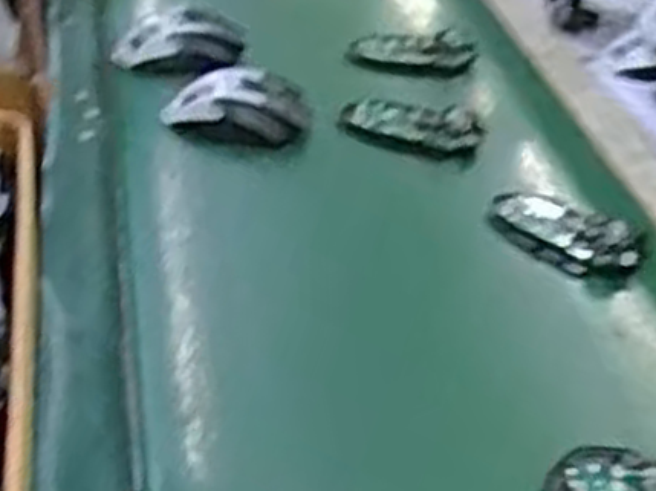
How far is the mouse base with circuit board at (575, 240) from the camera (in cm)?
85.5
